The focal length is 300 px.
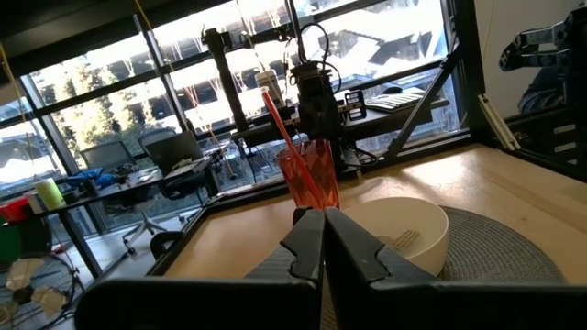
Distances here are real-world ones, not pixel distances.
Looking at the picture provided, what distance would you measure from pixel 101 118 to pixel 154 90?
2.450 ft

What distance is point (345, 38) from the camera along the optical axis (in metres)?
3.079

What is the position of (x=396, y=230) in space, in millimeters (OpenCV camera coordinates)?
(145, 90, 428)

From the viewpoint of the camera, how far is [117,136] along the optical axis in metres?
3.430

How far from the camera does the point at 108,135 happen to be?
343.3 centimetres

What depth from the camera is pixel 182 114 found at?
10.789ft

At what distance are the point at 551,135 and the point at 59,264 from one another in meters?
3.755

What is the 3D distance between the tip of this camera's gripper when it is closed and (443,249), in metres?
0.259

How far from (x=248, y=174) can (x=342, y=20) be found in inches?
73.90

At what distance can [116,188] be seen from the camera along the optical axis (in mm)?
2776

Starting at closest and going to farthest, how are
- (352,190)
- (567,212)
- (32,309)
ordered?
(567,212) < (352,190) < (32,309)

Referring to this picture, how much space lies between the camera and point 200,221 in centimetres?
78.8

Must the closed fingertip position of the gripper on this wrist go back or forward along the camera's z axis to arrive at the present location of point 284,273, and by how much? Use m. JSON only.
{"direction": "back", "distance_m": 0.050}

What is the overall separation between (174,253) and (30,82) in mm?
4024

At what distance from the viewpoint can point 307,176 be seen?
482mm

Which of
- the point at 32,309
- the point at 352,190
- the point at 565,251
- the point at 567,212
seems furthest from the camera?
the point at 32,309

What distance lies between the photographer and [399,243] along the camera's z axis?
0.409 metres

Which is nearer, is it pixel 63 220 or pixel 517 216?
pixel 517 216

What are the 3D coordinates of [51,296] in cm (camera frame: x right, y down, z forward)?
(-208.9, 110.0, 251.1)

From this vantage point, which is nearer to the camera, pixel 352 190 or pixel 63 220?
pixel 352 190

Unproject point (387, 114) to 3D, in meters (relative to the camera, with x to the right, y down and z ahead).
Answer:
(0.313, -0.185, 1.015)

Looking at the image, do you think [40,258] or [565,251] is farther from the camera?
[40,258]

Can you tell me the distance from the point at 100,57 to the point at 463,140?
3.746 meters

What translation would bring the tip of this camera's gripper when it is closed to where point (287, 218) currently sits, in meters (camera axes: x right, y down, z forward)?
(-0.029, 0.092, 0.543)

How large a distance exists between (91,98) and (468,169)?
3.914 meters

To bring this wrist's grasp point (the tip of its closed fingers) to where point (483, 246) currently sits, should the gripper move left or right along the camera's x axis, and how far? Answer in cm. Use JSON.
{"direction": "right", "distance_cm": 22.9}

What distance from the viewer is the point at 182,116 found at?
329.7 centimetres
